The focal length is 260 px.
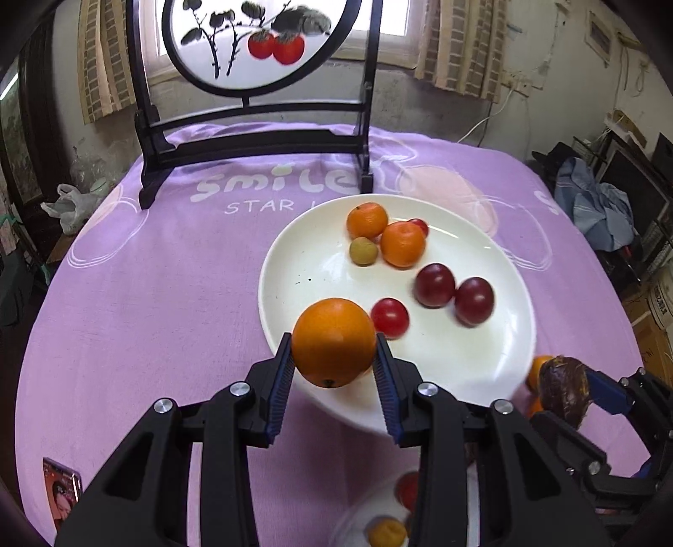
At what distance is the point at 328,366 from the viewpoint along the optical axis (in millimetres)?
97

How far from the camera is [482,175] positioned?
1.277ft

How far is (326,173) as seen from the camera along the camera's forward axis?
359 millimetres

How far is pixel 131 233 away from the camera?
0.893 feet

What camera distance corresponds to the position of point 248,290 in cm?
23.2

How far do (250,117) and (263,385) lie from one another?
1.04m

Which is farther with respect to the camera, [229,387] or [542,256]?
[542,256]

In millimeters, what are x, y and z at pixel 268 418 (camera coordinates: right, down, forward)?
(-20, 44, 70)

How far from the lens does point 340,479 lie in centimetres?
14.0

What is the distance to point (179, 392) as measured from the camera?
16.8cm

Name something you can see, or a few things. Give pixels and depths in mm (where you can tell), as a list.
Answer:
- white plate (295, 261): 240 mm
- packet (62, 492)

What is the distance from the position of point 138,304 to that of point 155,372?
0.263 feet

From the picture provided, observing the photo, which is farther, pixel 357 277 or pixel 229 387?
pixel 357 277

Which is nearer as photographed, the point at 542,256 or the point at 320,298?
the point at 320,298

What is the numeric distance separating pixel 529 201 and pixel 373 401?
44.5 cm

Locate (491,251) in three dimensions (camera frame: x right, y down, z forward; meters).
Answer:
(0.179, -0.028, 0.251)

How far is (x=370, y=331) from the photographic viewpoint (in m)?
0.10
